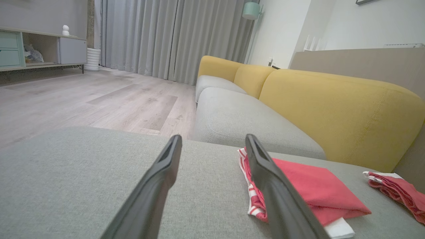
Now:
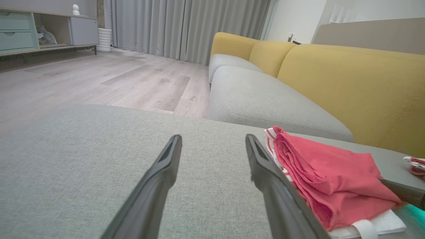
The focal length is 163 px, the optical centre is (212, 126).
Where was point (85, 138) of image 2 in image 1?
[73, 160]
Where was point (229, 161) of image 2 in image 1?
[204, 179]
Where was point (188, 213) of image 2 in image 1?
[164, 225]
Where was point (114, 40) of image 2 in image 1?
[103, 60]
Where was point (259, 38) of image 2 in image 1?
[242, 61]
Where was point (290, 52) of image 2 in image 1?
[270, 75]
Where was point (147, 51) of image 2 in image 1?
[136, 71]
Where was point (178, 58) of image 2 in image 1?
[166, 78]
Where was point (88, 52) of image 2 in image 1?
[75, 71]
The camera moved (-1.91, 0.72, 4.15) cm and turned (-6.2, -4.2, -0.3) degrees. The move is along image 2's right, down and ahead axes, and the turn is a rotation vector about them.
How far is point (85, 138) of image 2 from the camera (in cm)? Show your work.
In image 1: (73, 160)
Lens distortion: too large to triangulate
Estimated depth: about 24.6 cm
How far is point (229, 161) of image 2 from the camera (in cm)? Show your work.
In image 1: (204, 179)
Lens distortion: small
With the camera's turn undone = (204, 179) rotated by (6.2, 4.2, 0.3) degrees = (216, 160)
Shift in x = 216 - 229 = -13 px
Pixels from centre = 216 - 212 = 4 px
Depth = (focal length * move right - pixels from centre * move ahead) / shift = (163 * (-1.91) - 4 * 4.15) / (-13) = (-311.33 - 16.6) / (-13) = -327.93 / (-13) = 25.2 cm
